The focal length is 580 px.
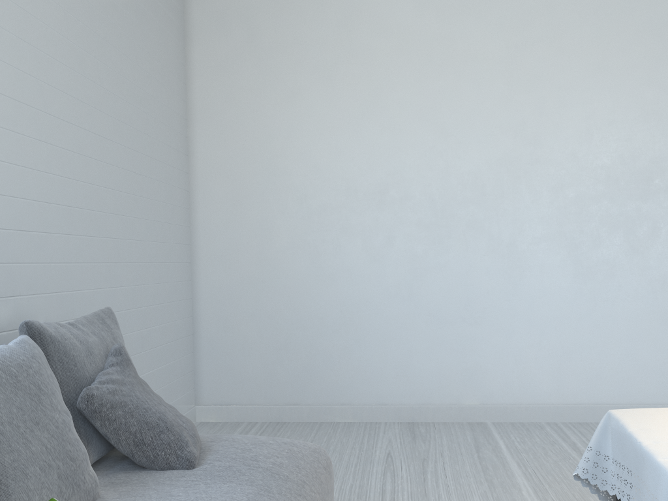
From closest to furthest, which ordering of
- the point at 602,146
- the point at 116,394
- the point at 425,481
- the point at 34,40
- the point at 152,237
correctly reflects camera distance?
the point at 116,394, the point at 34,40, the point at 425,481, the point at 152,237, the point at 602,146

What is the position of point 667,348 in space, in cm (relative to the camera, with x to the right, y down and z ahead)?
(252, 66, 438)

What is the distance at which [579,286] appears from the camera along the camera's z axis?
175 inches

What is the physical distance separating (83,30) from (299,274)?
231cm

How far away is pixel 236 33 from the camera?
475 centimetres

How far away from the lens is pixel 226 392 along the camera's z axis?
4.75 meters

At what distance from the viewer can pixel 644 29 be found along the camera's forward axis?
4.40 m

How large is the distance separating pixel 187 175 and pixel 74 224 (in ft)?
5.85

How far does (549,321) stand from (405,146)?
177 cm

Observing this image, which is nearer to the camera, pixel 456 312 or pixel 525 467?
pixel 525 467

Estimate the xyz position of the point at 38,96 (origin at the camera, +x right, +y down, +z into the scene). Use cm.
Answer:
(-143, -79, 279)

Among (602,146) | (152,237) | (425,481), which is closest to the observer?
(425,481)

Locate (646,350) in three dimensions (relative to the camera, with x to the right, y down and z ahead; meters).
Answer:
(2.38, 0.68, 4.40)

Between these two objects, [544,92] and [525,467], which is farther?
[544,92]

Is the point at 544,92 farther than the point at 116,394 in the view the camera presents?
Yes

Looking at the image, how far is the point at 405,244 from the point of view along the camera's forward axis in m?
4.60

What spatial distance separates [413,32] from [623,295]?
2.61m

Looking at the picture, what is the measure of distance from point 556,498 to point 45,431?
99.8 inches

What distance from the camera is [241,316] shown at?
4738 millimetres

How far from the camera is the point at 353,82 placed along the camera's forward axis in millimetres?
4640

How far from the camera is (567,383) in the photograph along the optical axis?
446 centimetres

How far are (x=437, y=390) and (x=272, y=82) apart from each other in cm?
281

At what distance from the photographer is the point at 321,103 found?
4.67 metres
